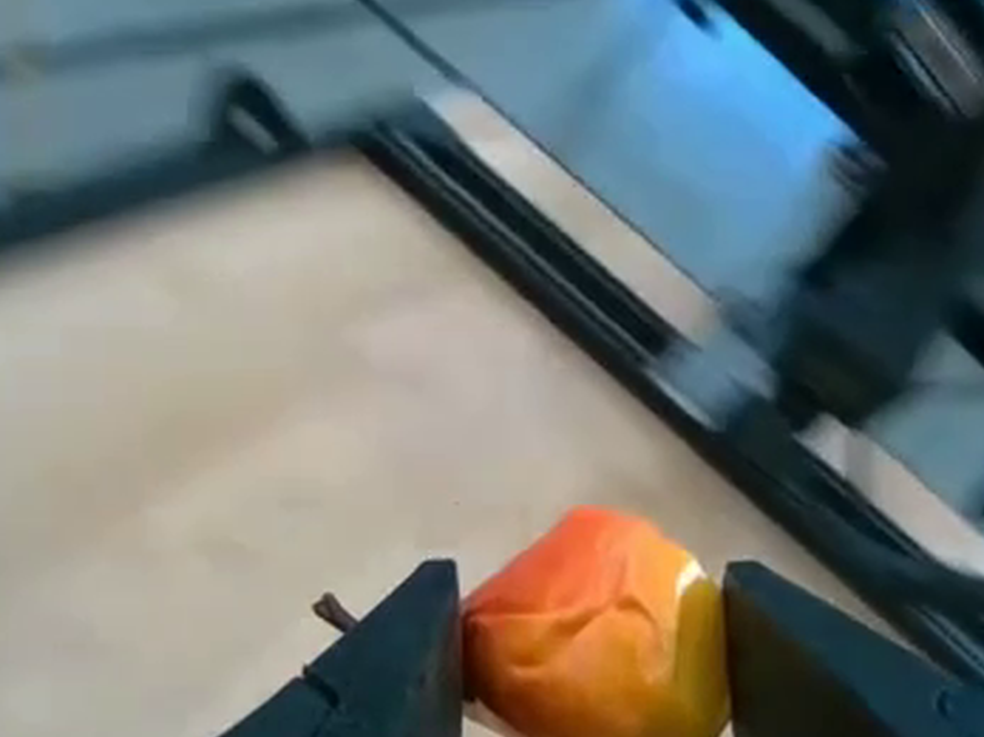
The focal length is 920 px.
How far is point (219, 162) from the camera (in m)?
0.590
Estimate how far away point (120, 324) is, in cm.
49.2
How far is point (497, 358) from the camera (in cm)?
61.5
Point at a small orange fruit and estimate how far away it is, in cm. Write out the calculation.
Pixel: (591, 647)
Endpoints: (488, 578), (729, 717)
Apparent size = √((729 − 488)² + (717 − 578)²) = 278 px
True size ≈ 2.9 cm
Depth = focal length × true size ÷ apparent size = 920 × 2.9 ÷ 278 = 9.6 cm
